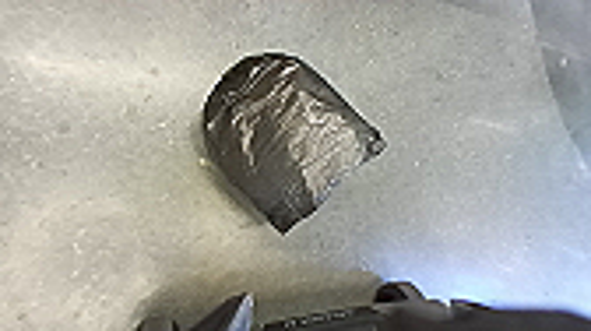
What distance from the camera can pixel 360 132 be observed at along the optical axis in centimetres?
58.9

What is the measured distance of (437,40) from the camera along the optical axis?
105.7 cm

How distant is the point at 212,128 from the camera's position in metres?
0.616

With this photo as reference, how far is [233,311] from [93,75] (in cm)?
67.2

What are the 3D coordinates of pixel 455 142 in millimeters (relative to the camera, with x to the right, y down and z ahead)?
(529, -75, 1054)

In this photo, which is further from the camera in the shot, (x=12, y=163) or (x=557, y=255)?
(x=557, y=255)

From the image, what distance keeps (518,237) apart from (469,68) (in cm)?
65.1

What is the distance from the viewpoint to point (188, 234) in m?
0.701

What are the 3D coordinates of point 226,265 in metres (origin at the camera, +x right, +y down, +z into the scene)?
(-0.155, 0.229, 0.724)

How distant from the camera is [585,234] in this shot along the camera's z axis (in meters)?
1.371

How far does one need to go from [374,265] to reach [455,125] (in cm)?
54.3

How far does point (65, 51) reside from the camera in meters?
0.648

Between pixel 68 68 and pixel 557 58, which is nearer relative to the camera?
pixel 68 68

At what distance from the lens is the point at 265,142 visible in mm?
585

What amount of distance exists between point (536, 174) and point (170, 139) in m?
1.339

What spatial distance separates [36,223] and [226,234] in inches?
14.17

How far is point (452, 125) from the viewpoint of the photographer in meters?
1.053

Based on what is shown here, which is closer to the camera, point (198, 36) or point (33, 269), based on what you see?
point (33, 269)

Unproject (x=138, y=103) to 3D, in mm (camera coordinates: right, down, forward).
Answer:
(-338, -133, 690)

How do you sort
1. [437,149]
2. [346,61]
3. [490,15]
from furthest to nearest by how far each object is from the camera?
[490,15] > [437,149] > [346,61]

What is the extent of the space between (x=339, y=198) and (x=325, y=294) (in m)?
0.248

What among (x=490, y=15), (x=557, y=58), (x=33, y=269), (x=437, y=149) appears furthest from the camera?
(x=557, y=58)

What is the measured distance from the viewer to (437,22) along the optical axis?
1.069 metres
